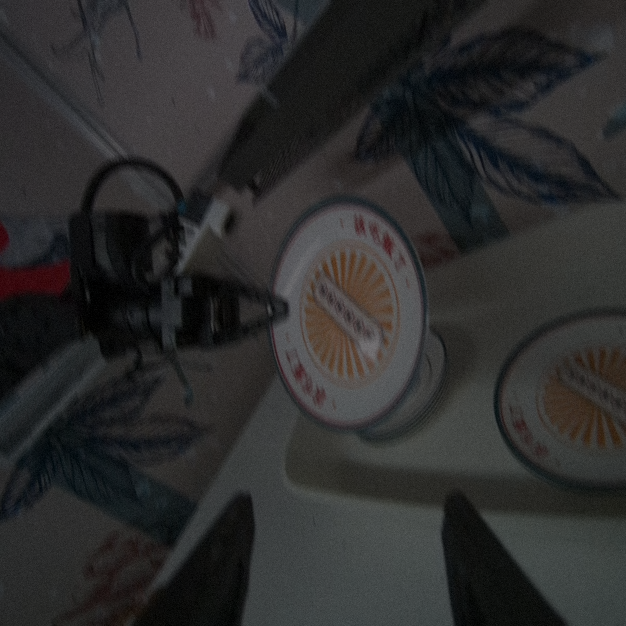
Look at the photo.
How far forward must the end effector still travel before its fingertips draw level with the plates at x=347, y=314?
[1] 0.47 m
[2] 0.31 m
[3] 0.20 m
3
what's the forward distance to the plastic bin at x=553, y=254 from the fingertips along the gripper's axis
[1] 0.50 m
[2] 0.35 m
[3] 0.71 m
2
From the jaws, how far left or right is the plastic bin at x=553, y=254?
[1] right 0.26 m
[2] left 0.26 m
1
